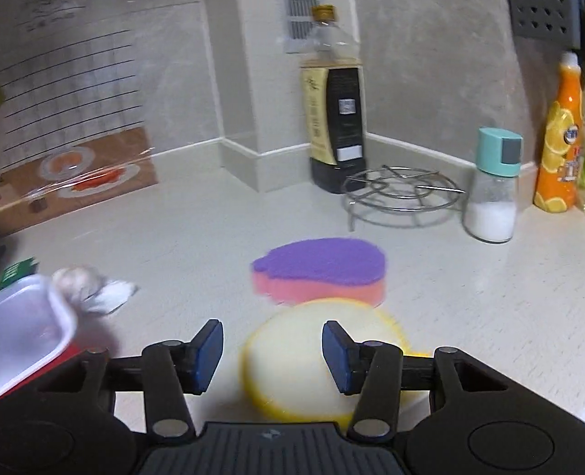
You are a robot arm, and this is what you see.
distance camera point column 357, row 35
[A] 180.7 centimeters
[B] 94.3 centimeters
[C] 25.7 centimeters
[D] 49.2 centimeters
[D]
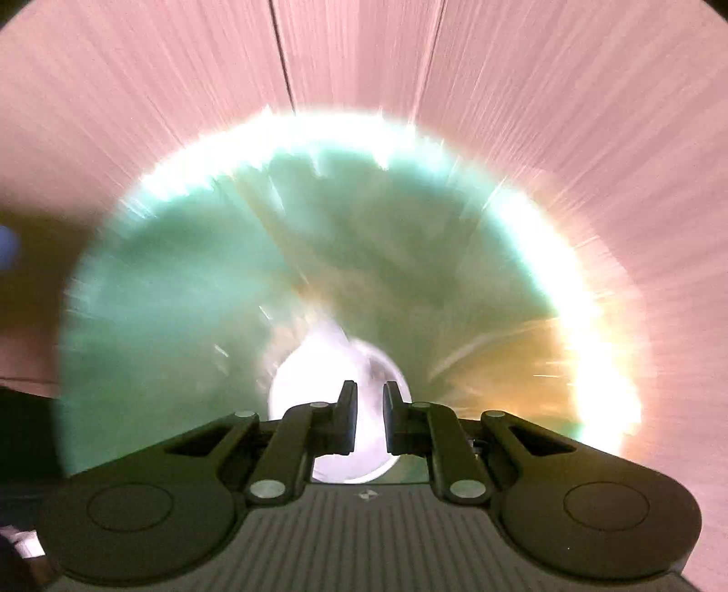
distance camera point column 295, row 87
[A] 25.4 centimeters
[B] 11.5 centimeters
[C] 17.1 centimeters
[C]
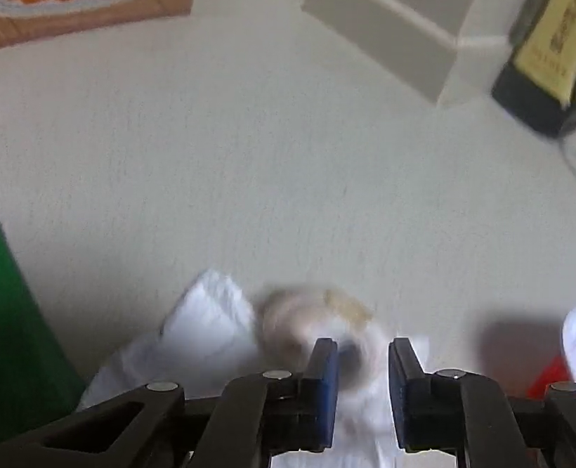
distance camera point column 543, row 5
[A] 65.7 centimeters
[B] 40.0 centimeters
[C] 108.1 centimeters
[B]
